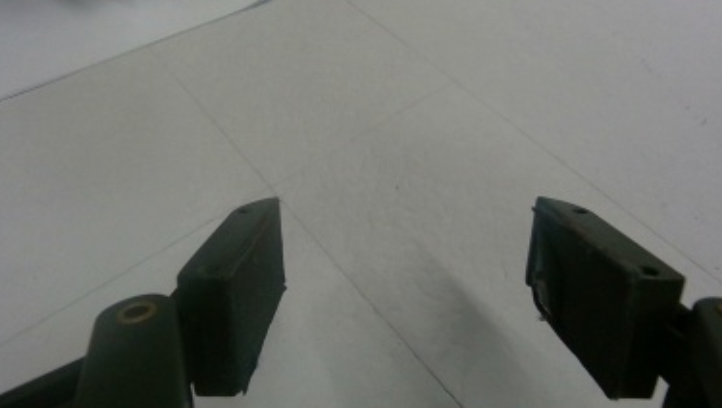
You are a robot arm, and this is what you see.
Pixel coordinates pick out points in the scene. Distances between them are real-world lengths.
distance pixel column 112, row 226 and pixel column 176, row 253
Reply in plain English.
Roughly 0.9 inches.
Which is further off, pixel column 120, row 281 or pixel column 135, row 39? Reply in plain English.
Looks like pixel column 135, row 39.
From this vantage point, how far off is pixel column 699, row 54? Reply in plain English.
Its depth is about 8.0 inches.
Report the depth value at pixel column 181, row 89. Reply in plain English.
Depth: 6.4 inches.
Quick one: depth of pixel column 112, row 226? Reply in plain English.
5.1 inches from the camera.
